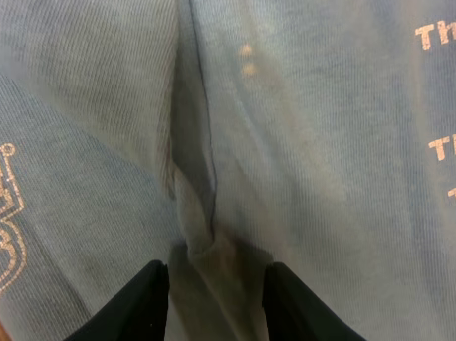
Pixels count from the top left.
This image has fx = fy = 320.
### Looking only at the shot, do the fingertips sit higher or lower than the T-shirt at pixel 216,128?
lower

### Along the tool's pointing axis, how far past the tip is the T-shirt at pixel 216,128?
0.028 m

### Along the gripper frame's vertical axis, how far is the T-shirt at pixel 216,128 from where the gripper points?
0.037 m up

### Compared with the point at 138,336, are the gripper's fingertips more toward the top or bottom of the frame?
top

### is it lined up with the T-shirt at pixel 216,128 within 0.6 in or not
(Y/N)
N

